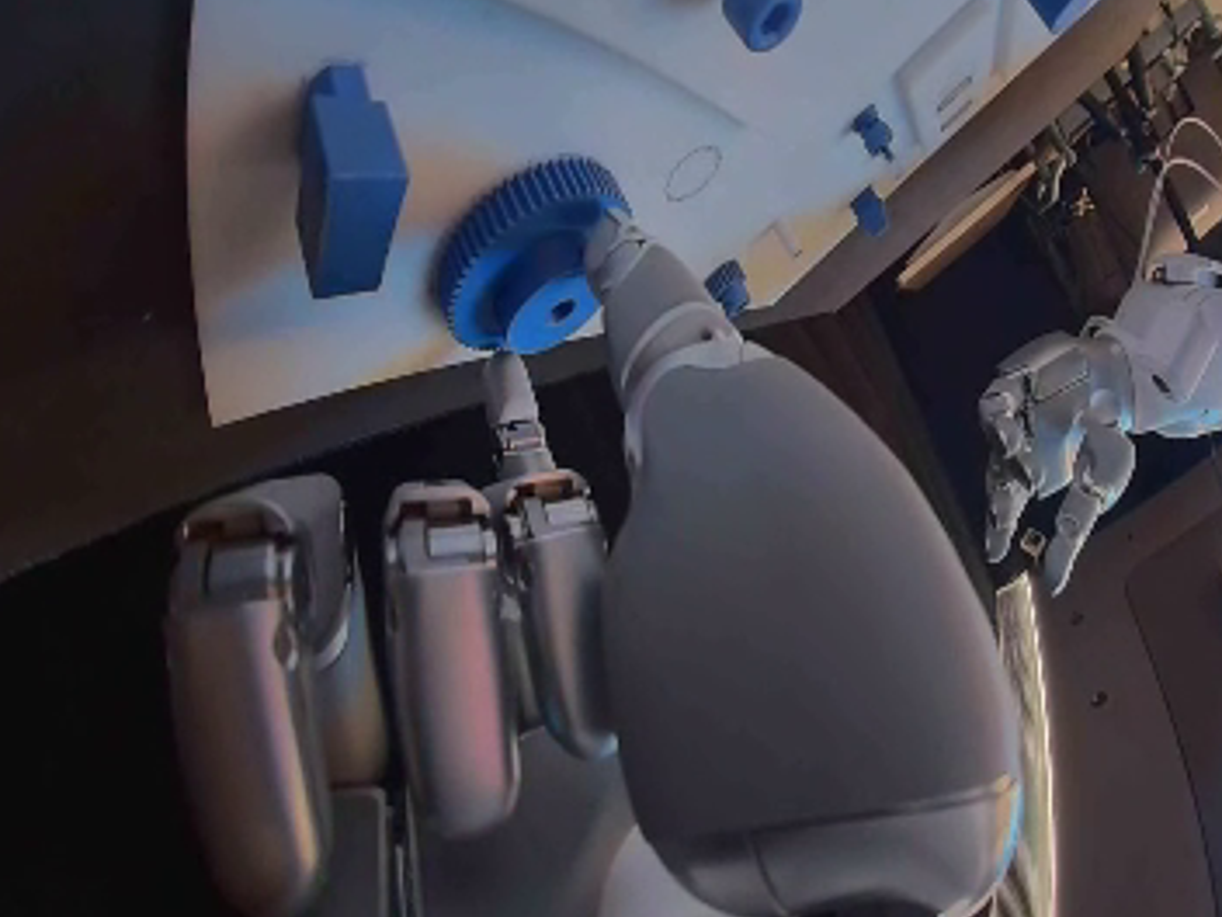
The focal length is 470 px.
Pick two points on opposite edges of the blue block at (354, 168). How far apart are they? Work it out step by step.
Actual size ~ 3.1 cm
Edge pixels: (354, 64), (354, 293)
Size in pixels = 293 - 64 = 229 px
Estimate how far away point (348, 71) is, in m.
0.058
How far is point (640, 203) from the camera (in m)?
0.150
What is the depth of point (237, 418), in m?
0.109
